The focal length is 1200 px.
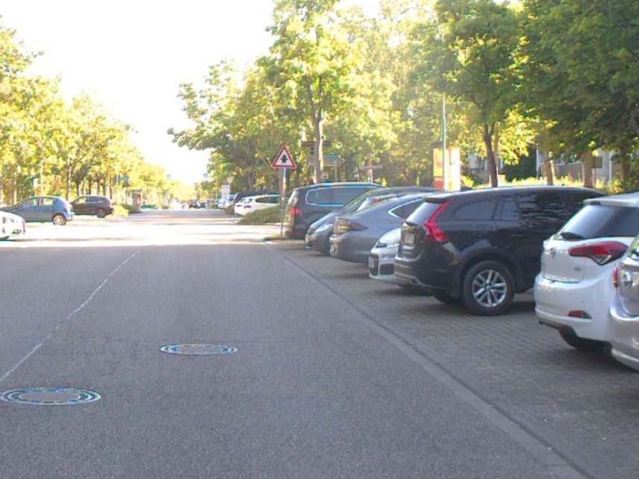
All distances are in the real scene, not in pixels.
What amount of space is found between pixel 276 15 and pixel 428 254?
90.8ft

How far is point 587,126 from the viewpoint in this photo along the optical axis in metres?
32.8

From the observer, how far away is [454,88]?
36.5 meters

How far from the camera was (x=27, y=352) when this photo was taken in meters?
11.7

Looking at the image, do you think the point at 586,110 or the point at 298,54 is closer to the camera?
the point at 586,110

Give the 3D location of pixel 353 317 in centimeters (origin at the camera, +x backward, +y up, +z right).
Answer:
(-1540, -94, 42)

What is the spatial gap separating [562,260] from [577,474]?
426 centimetres

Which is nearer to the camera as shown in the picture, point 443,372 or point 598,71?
point 443,372

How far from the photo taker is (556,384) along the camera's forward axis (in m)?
9.88

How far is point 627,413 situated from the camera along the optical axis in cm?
865

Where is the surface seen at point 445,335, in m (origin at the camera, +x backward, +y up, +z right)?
(-13.23, -0.99, 1.35)

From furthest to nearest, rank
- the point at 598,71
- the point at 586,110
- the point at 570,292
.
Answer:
the point at 586,110
the point at 598,71
the point at 570,292

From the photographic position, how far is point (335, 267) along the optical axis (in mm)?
25256

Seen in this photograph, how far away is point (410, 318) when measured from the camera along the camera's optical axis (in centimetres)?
1510

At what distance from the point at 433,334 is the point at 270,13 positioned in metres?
29.5

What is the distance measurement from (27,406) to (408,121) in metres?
57.5

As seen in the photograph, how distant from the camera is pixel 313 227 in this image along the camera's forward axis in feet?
100

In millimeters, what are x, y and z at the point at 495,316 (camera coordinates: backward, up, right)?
(-15076, -896, 2142)

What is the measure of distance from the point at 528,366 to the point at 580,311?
0.68 m

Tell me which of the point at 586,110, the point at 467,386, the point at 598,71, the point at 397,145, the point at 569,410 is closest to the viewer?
the point at 569,410

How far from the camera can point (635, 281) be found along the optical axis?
8.61 metres

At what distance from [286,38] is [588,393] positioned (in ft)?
112

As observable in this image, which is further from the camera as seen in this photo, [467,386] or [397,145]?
[397,145]
